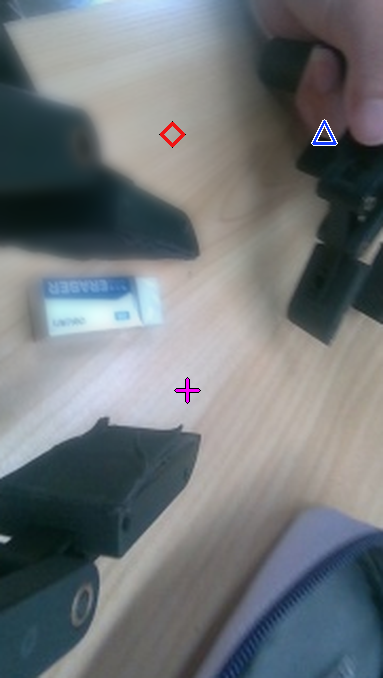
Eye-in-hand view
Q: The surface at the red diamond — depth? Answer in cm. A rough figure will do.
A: 19 centimeters
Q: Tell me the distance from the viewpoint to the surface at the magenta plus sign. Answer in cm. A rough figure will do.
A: 18 centimeters
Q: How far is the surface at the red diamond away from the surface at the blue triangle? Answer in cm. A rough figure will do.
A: 7 centimeters
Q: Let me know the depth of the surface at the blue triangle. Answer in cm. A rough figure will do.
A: 20 centimeters
